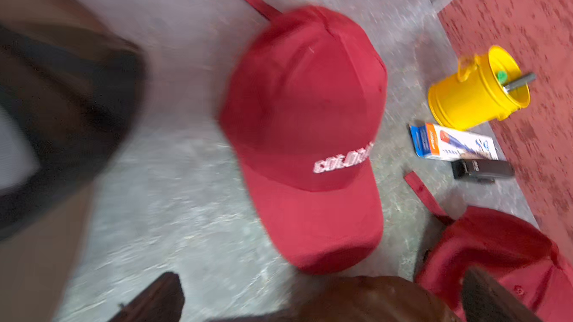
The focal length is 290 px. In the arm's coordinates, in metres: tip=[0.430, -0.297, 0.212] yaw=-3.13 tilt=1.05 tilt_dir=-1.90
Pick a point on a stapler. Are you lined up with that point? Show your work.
Stapler: at (484, 171)
Going straight down, the gripper lands at: (208, 283)
Gap right in the image ≈ 0.383 m
Gap up in the image ≈ 0.143 m
Image right, in the arm's axes = (cos(yaw), sin(yaw)) = (cos(-3.13), sin(-3.13)) = (-1.000, -0.012)
Image up, in the arm's axes = (-sin(yaw), cos(yaw)) = (0.012, -1.000)
Move = gap right × image right + gap up × image up = 0.383 × (-1.000, -0.012) + 0.143 × (0.012, -1.000) = (-0.381, -0.148) m
Target = tip + move = (0.430, -0.297) + (-0.381, -0.148) = (0.049, -0.445) m
Length of the move = √((-0.381)² + (-0.148)²) = 0.409 m
Lined up (within 0.02 m)? 0.409 ≥ 0.02, so no
